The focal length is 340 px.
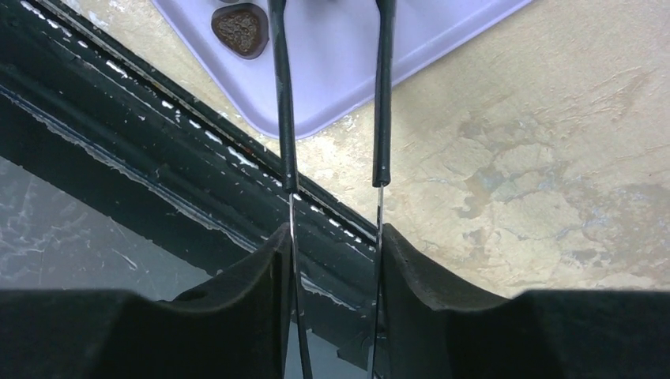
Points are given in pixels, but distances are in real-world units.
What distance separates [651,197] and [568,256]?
0.249 feet

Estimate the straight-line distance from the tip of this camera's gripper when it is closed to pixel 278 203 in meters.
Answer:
0.127

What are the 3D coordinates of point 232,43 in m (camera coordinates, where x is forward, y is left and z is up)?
(0.196, 0.062, 0.087)

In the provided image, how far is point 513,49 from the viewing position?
0.215m

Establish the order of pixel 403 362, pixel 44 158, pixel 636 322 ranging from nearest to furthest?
pixel 636 322, pixel 403 362, pixel 44 158

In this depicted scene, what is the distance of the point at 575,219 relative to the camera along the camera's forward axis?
0.921 feet

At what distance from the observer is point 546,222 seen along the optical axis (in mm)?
282

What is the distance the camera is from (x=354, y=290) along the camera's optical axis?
310 mm

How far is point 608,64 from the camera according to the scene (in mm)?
220

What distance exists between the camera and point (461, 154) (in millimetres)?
251

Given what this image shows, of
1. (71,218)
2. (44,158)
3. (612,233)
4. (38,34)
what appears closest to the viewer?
(38,34)

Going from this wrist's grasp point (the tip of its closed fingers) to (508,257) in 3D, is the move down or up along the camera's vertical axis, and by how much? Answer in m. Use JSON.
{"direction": "down", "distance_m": 0.039}

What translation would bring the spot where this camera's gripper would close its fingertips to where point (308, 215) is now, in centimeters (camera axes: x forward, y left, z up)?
(12.4, 2.4, -0.1)

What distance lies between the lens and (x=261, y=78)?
220mm

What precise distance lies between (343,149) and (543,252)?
200mm

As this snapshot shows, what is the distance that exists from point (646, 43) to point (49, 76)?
380mm

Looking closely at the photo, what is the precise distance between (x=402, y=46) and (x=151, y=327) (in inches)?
8.29

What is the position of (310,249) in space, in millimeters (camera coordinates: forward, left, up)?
(289, 26, -45)

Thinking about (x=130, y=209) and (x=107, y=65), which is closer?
(x=107, y=65)

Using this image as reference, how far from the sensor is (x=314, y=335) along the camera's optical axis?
1.098ft

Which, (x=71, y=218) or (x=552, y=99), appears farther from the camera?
(x=71, y=218)

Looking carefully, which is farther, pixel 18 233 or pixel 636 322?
pixel 18 233

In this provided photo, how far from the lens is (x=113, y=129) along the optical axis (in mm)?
236

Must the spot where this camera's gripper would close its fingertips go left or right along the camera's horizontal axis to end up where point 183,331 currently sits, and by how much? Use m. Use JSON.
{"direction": "left", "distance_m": 0.020}

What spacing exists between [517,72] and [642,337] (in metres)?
0.230

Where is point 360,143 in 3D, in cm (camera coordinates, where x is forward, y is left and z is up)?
(24.7, -1.4, 3.7)

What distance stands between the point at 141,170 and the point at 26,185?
0.287ft
